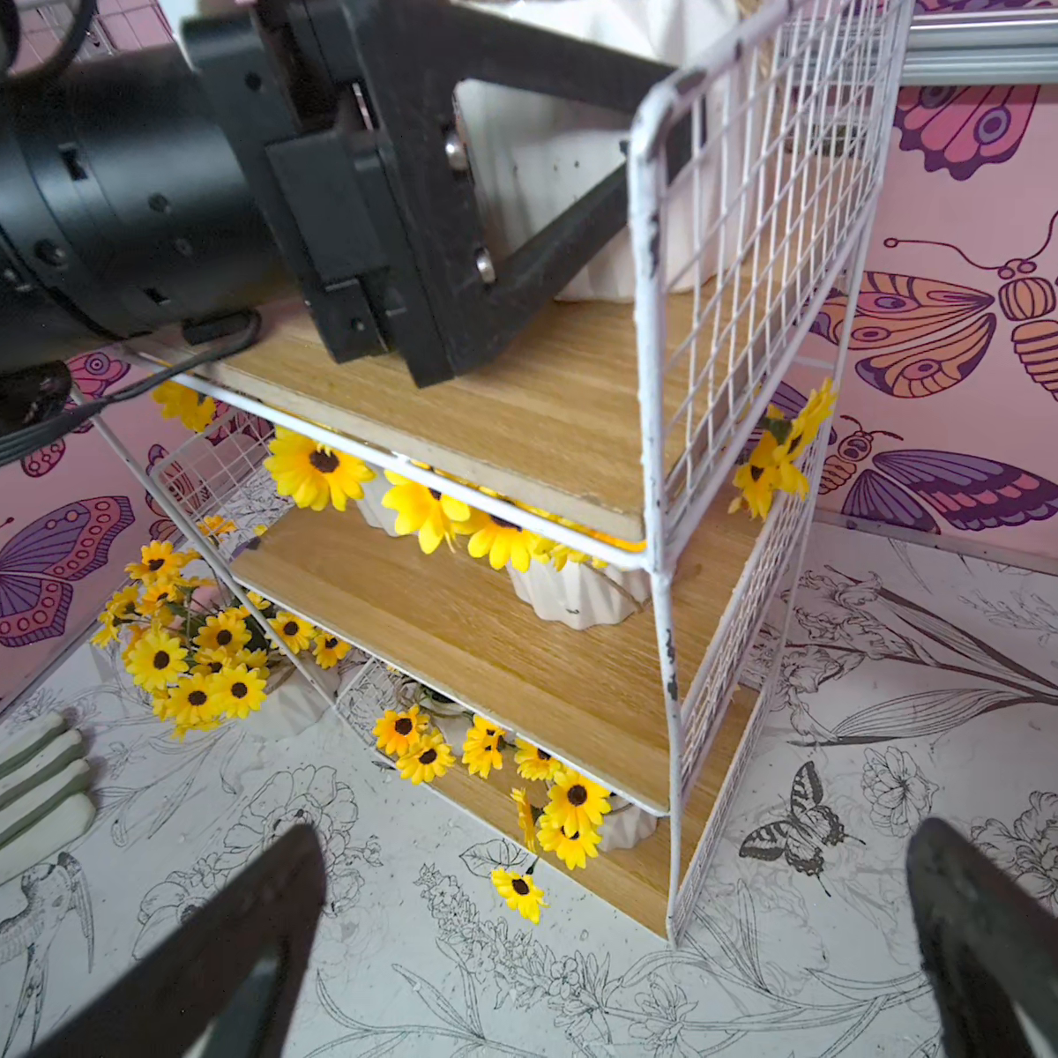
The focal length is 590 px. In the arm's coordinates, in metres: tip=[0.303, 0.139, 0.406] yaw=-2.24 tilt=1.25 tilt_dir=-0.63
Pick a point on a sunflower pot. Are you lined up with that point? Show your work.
Sunflower pot: at (584, 597)
Spot straight below the gripper: below the image
Error right in the image ≈ -0.030 m
Error up in the image ≈ 0.136 m
Image right, in the arm's axes = (cos(yaw), sin(yaw)) = (cos(-2.24), sin(-2.24)) = (-0.620, -0.784)
Image up, in the arm's axes = (-sin(yaw), cos(yaw)) = (0.784, -0.620)
Move = error right * image right + error up * image up = -0.030 * (-0.620, -0.784) + 0.136 * (0.784, -0.620) = (0.125, -0.061) m
New position = tip + move = (0.303, 0.139) + (0.125, -0.061) = (0.428, 0.078) m
Distance to move = sqrt(0.125^2 + (-0.061)^2) = 0.139 m
Lined up (within 0.02 m)? 0.139 >= 0.02, so no
